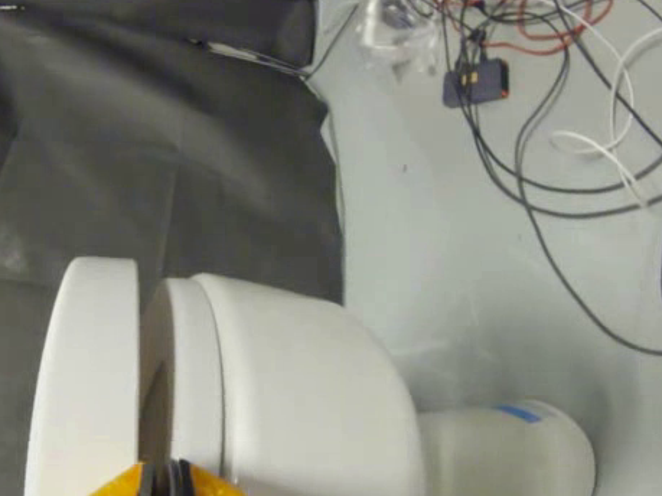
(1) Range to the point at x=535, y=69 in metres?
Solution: 0.480 m
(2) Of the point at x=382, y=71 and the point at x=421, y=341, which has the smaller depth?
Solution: the point at x=421, y=341
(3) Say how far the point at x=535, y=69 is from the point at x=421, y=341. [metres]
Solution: 0.424 m
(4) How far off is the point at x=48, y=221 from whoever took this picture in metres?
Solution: 0.669 m
